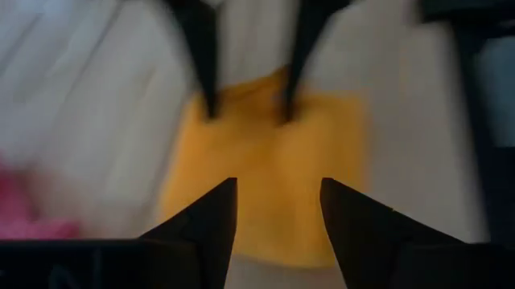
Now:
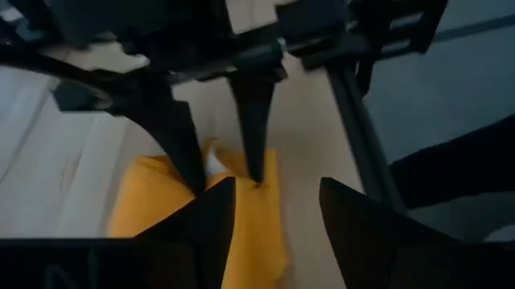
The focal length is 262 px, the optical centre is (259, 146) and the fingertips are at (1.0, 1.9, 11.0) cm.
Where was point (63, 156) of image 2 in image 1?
[138, 69]
